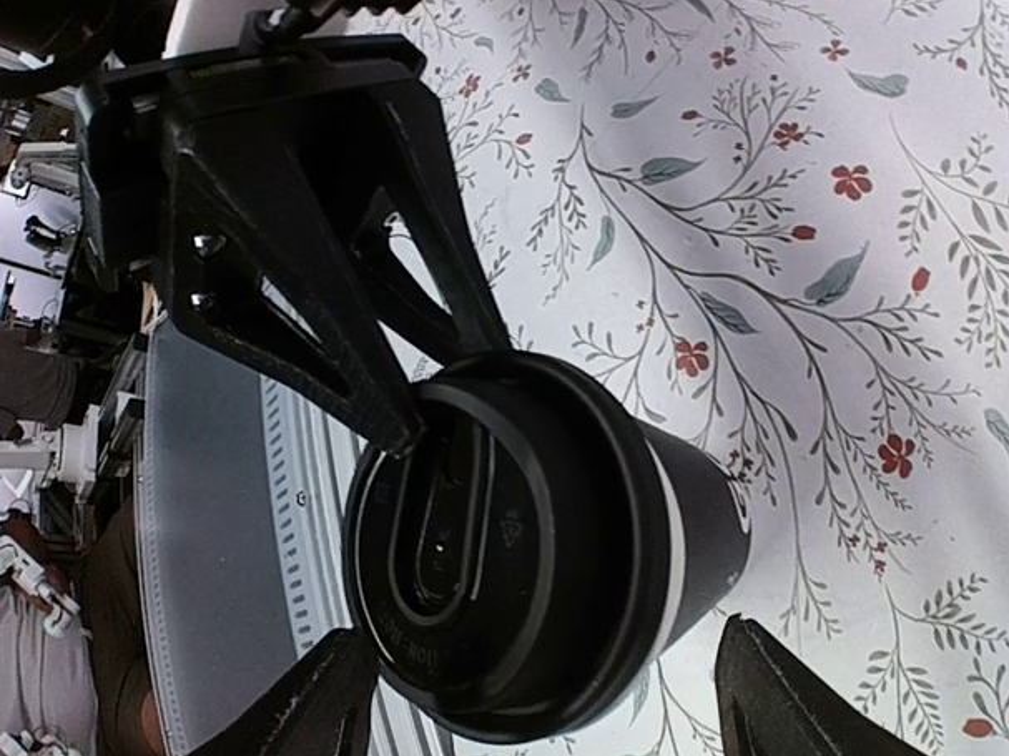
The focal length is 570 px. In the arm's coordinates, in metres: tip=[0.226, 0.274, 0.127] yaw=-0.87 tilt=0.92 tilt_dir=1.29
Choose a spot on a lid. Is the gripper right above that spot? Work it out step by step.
Lid: pixel (499, 554)
Going straight down, the gripper lands at: (541, 656)
Offset right in the image ≈ -0.007 m
Offset up in the image ≈ 0.019 m
Image right, in the arm's axes = (cos(yaw), sin(yaw)) = (cos(-0.87), sin(-0.87)) = (0.645, -0.764)
Image up, in the arm's axes = (-sin(yaw), cos(yaw)) = (0.764, 0.645)
Move = offset right × image right + offset up × image up = -0.007 × (0.645, -0.764) + 0.019 × (0.764, 0.645) = (0.010, 0.018) m
Target = tip + move = (0.226, 0.274) + (0.010, 0.018) = (0.236, 0.292) m
Length of the move = √(0.010² + 0.018²) = 0.021 m
Lined up (within 0.02 m)? 0.021 ≥ 0.02, so no
